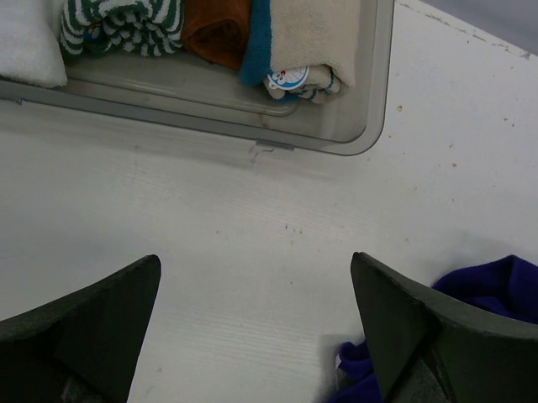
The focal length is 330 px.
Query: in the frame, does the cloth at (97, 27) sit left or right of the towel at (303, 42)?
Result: left
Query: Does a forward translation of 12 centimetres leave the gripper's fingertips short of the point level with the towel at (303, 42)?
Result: Yes
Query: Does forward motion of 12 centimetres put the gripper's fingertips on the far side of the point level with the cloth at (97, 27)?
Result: No
